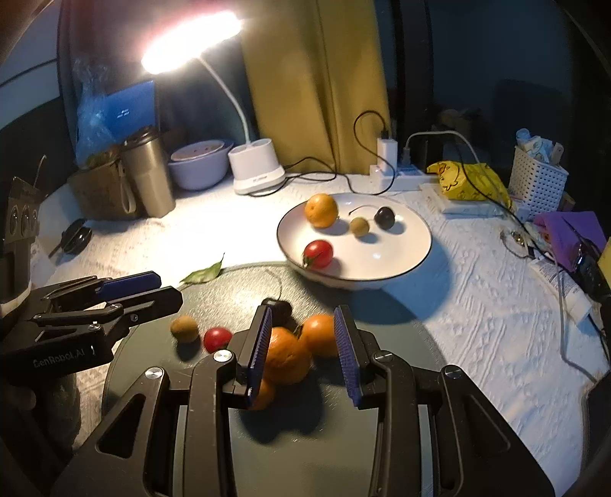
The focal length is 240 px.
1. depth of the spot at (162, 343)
Depth: 7.5 in.
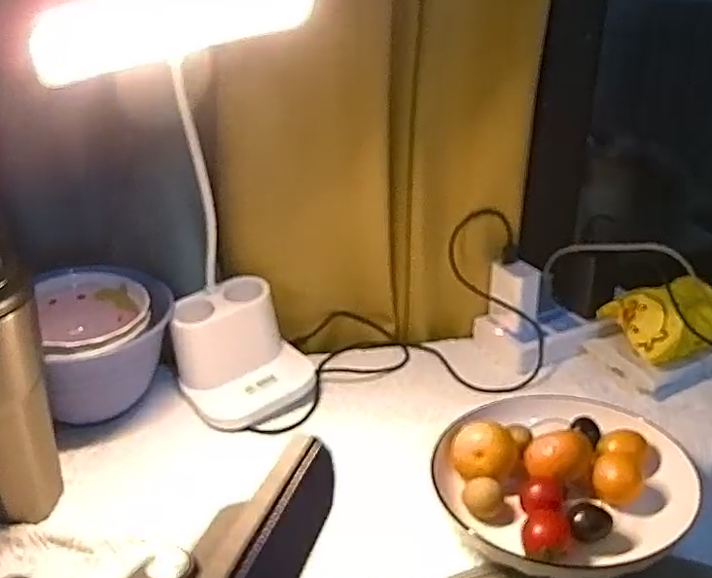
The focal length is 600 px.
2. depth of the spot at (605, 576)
Depth: 11.0 in.
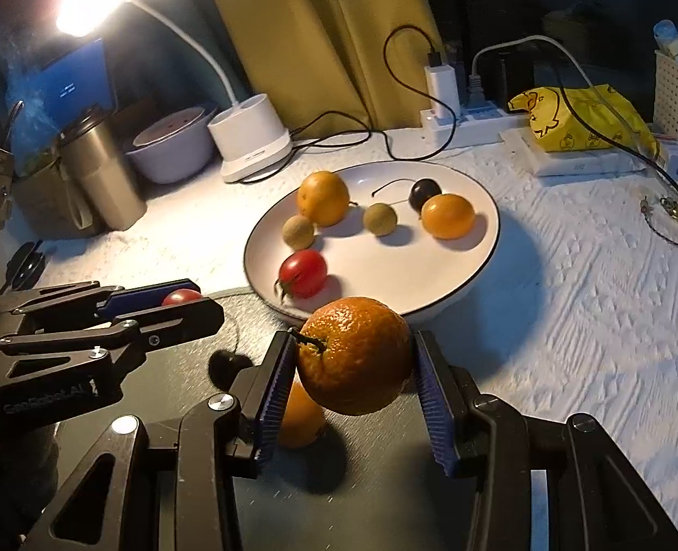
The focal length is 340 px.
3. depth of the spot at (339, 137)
Depth: 16.7 in.
